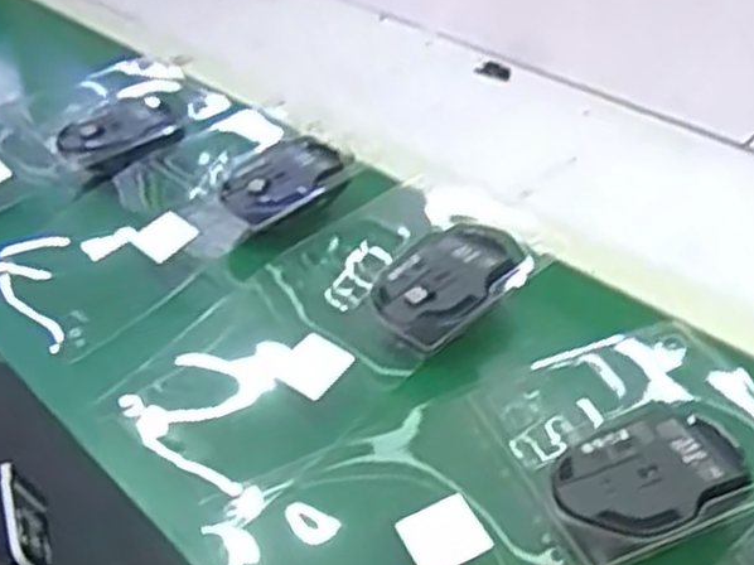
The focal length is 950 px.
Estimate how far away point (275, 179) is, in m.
0.792
